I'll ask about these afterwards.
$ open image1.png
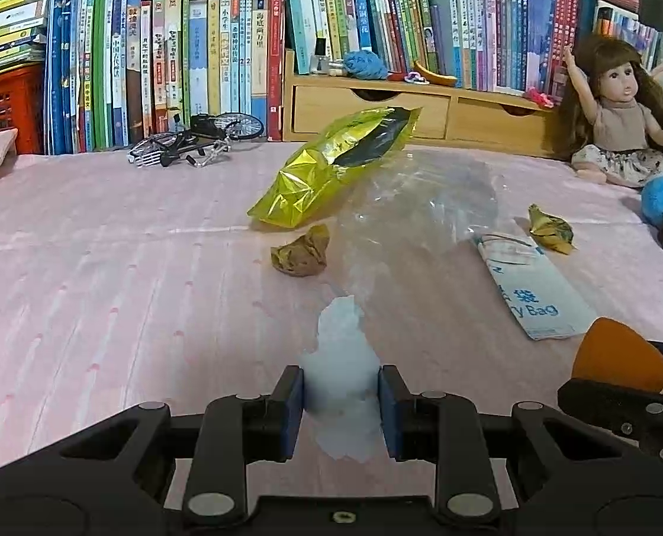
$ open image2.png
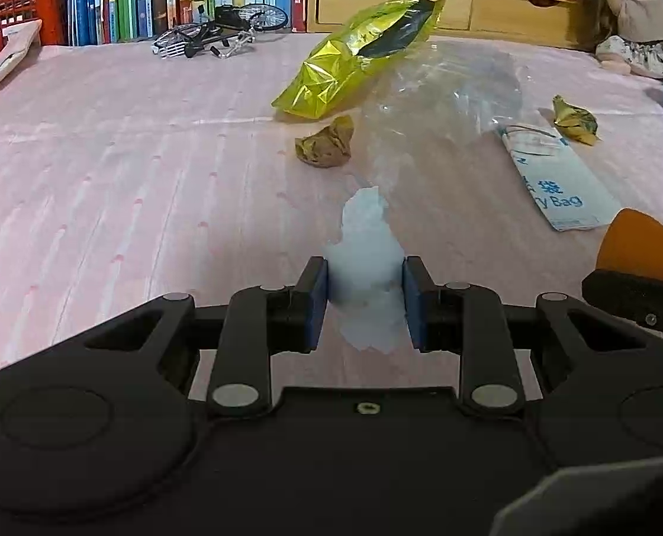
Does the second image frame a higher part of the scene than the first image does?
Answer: no
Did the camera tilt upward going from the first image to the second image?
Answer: no
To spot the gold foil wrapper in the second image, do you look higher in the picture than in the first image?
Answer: yes
